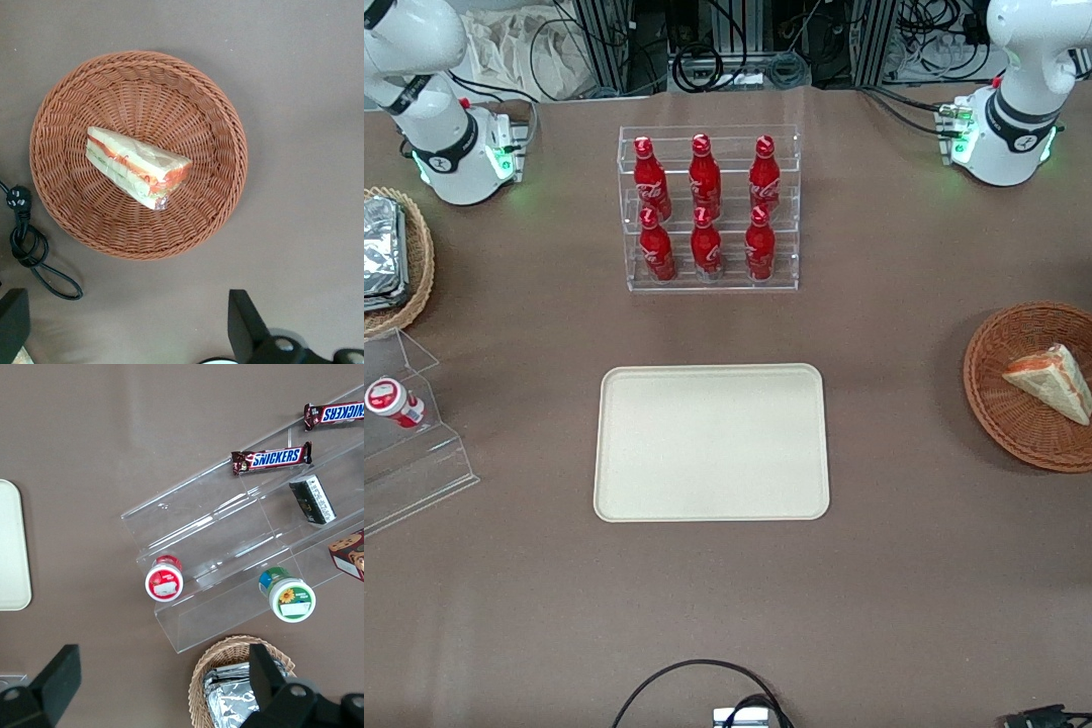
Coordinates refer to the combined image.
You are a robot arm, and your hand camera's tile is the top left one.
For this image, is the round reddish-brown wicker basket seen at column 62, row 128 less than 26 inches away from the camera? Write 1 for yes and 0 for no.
1
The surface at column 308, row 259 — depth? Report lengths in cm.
That's 58.2 centimeters.
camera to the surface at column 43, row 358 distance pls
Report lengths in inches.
Close to 25.4 inches.
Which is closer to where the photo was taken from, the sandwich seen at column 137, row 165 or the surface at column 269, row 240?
Going with the sandwich seen at column 137, row 165.
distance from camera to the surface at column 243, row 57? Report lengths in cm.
Approximately 46.2 centimeters.
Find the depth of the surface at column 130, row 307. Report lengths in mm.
Maybe 607 millimeters.
